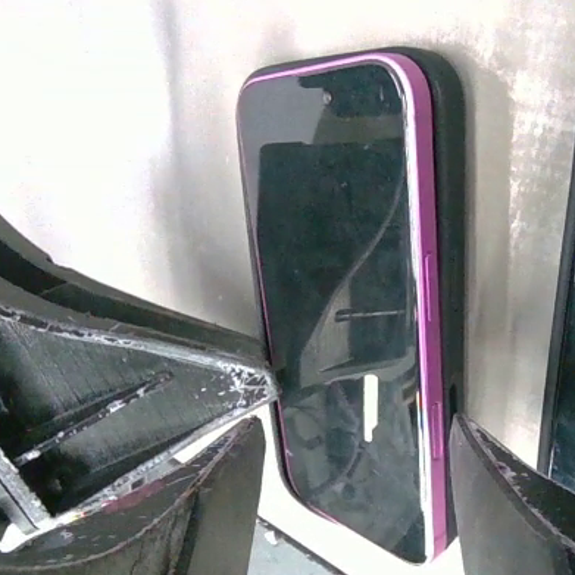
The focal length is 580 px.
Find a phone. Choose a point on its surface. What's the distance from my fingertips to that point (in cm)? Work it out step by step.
Where the fingertips would meet: at (357, 430), depth ≈ 14.9 cm
Phone: at (350, 140), depth ≈ 14.6 cm
Ahead = object depth - fingertip depth = 14.6 - 14.9 = -0.3 cm
Right of the fingertips ≈ -0.2 cm
Down from the fingertips ≈ -7.4 cm
Distance = √(ahead² + right² + down²) = √((-0.3)² + (-0.2)² + (-7.4)²) = 7.4 cm
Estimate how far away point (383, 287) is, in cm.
15.4
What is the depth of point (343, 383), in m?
0.177
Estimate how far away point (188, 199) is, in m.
0.220
